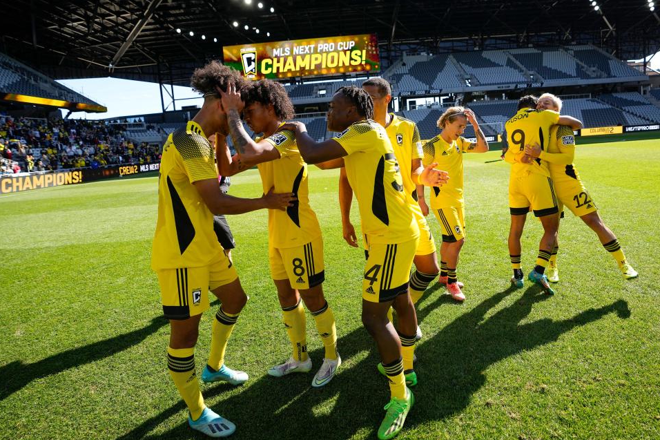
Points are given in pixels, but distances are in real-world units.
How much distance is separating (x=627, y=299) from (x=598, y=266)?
3.65 feet

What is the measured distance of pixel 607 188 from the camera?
32.3 feet

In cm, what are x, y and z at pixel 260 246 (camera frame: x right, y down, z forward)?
(-138, 54, 740)

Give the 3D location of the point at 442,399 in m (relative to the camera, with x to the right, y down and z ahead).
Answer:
(0.85, 1.34, 2.79)

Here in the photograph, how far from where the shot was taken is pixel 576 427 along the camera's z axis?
2.41 meters

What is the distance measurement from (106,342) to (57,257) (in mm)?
4510

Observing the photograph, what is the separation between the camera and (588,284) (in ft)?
14.8

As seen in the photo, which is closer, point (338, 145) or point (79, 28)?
point (338, 145)

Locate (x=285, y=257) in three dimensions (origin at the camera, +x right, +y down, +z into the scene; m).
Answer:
(-0.36, 0.30, 2.98)

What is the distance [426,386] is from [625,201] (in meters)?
8.12

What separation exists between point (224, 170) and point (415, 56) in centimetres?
4838

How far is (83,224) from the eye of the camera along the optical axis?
424 inches

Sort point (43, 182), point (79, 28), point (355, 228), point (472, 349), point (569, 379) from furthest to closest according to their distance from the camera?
point (79, 28)
point (43, 182)
point (355, 228)
point (472, 349)
point (569, 379)

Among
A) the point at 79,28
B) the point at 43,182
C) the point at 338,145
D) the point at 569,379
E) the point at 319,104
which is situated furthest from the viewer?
the point at 319,104

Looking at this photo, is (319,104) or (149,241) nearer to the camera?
(149,241)

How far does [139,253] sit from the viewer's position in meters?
7.40

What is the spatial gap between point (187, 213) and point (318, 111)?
149 feet

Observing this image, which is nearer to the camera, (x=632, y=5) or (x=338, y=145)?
(x=338, y=145)

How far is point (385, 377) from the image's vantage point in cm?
313

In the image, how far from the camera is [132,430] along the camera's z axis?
2.73m

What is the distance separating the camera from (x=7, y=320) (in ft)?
15.6

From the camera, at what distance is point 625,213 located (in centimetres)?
739

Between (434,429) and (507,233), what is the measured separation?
5320 mm
